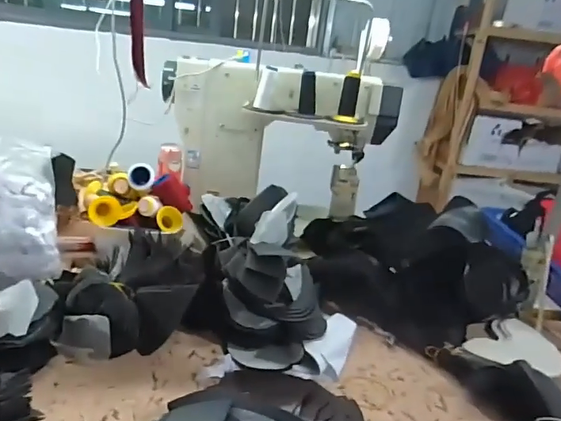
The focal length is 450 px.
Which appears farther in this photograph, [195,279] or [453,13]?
[453,13]

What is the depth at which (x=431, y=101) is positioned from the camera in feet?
7.36

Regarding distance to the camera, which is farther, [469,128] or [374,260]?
[469,128]

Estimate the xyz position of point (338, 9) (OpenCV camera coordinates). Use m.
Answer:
(0.279, -0.966, 2.206)

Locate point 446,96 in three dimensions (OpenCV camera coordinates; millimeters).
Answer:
(777, -535, 2165)

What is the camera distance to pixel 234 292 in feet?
2.60

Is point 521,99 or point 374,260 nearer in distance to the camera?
point 374,260

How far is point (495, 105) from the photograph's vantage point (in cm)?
219.2

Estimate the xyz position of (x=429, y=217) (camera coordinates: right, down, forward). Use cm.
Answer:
(33.0, 1.6, 101.9)

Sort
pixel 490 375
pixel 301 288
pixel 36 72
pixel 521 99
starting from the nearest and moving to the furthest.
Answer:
pixel 490 375 → pixel 301 288 → pixel 36 72 → pixel 521 99

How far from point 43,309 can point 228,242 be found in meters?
0.32

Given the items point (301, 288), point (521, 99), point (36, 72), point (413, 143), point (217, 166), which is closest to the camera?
point (301, 288)

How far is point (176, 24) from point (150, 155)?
4.649ft

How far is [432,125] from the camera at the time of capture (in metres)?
2.25

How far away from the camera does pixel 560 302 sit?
1034 mm

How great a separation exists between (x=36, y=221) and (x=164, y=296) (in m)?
0.36

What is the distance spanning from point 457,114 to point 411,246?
149.0 centimetres

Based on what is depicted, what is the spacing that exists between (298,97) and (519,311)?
0.68 meters

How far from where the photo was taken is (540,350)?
834 mm

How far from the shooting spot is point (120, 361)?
2.349 feet

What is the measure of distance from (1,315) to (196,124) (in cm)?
65.4

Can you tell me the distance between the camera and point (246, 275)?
0.75m

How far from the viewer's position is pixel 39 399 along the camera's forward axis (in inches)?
24.36
